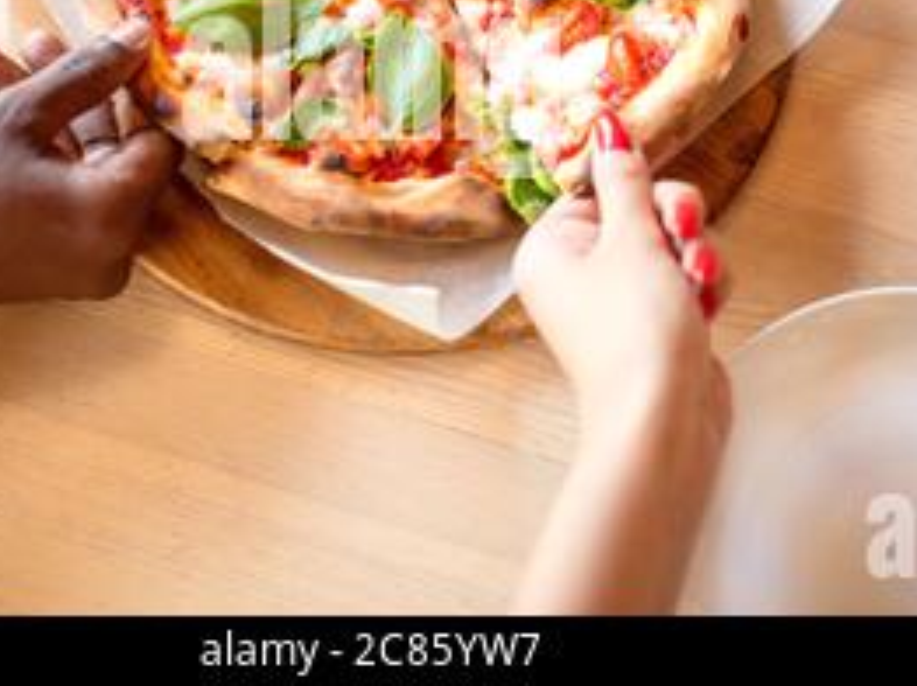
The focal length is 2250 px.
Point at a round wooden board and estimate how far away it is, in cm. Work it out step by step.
Location: (341, 316)
Edge pixels: (145, 267), (747, 176)
Apparent size = sqrt((747 - 145)^2 + (267 - 176)^2) = 609 px
Physical size ≈ 25.1 cm
Distance = focal length * physical size / apparent size = 2250 * 25.1 / 609 = 92.7 cm
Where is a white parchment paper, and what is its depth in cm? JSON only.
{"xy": [477, 267], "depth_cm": 92.0}
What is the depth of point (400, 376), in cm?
91.0
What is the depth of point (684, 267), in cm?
80.9
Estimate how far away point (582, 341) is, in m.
0.811
